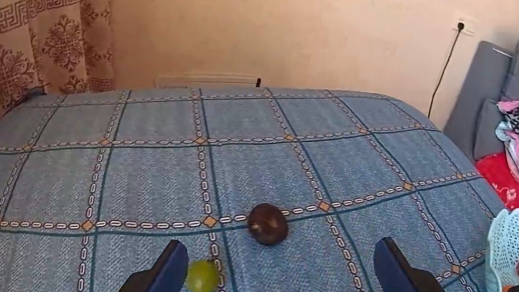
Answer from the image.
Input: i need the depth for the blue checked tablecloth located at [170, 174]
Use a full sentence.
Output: The camera is separated from the blue checked tablecloth located at [170, 174] by 32 cm.
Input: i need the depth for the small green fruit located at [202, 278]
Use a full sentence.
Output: The camera is separated from the small green fruit located at [202, 278] by 21 cm.
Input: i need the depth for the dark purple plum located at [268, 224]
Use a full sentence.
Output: The camera is separated from the dark purple plum located at [268, 224] by 27 cm.
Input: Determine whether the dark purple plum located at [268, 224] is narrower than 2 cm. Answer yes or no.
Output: No
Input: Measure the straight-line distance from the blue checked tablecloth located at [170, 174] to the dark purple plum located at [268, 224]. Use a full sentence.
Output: The estimated distance from the dark purple plum located at [268, 224] to the blue checked tablecloth located at [170, 174] is 13 cm.
